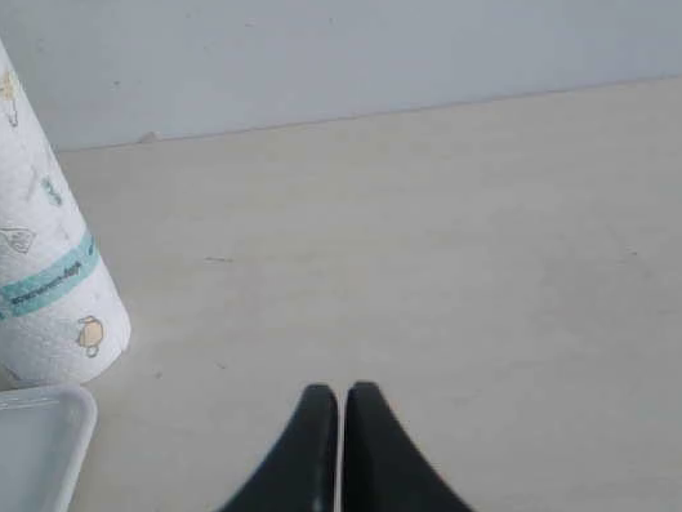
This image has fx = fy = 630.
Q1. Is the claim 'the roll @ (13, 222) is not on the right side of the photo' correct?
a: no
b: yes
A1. b

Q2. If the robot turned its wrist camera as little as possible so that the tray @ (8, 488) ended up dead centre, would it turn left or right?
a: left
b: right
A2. a

